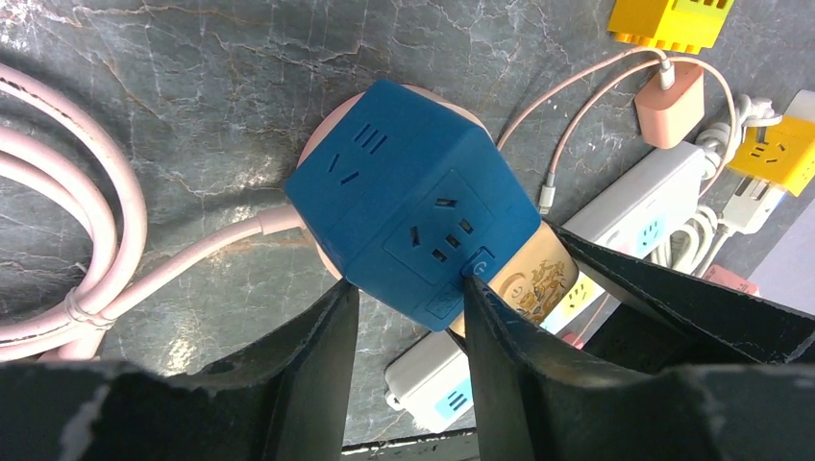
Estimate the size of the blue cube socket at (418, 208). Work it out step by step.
True span ≈ 7.8 cm
Opposite edges: (332, 129), (493, 276)
Apparent span = sqrt((493 - 332)^2 + (276 - 129)^2) = 218 px
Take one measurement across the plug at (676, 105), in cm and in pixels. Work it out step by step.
True span ≈ 5.0 cm
Opposite edges: (635, 107), (704, 104)
Apparent span = sqrt((704 - 635)^2 + (107 - 104)^2) = 69 px
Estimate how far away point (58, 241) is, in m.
0.15
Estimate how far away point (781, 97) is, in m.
0.42
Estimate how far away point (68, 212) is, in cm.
15.1
